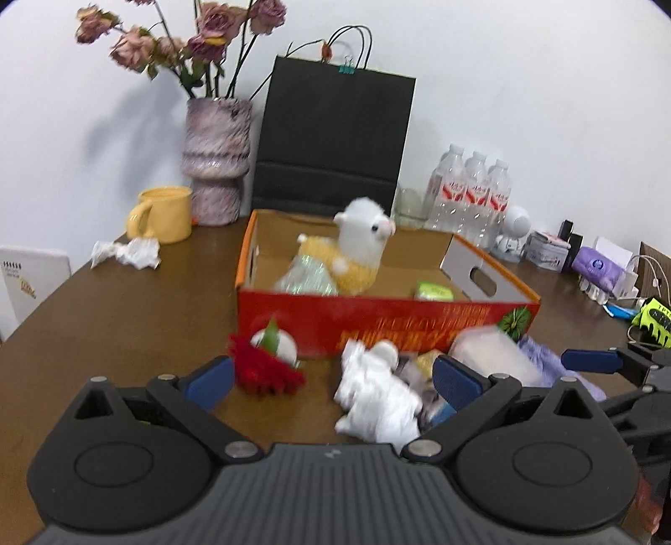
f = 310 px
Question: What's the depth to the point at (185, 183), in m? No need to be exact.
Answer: 0.61 m, roughly.

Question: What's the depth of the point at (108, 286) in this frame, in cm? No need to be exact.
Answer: Approximately 32 cm.

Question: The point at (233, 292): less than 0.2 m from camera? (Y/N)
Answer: N

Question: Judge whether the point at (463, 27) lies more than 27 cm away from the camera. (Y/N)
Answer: Y

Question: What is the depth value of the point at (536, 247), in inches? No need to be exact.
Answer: Looks like 28 in.

